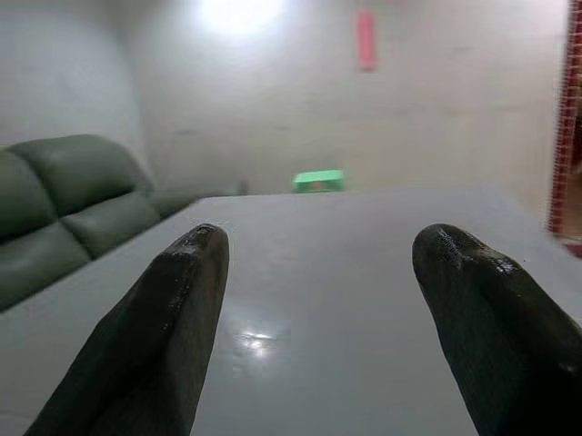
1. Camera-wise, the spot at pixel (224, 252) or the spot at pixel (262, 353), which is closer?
The spot at pixel (224, 252) is nearer the lens.
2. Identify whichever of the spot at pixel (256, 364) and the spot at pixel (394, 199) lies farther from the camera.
Looks like the spot at pixel (394, 199).
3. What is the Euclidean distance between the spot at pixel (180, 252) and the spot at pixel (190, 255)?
Somewhere around 0.3 cm.
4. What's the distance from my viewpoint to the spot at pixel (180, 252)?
7.9 cm from the camera.
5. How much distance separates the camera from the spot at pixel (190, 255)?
The camera is 7.7 cm from the spot at pixel (190, 255).
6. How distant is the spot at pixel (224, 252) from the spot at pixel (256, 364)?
Roughly 27.7 cm.
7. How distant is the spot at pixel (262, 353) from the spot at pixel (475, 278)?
Close to 32.0 cm.
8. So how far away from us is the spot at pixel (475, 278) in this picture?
Looks like 7.3 cm.
